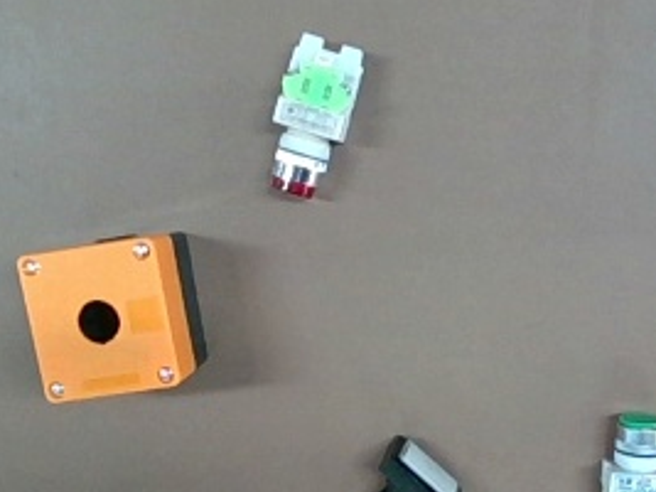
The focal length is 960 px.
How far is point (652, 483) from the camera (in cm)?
53.2
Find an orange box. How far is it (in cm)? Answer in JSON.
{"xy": [114, 303], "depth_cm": 48.1}
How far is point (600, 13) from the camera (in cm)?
51.3
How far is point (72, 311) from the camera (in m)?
0.483
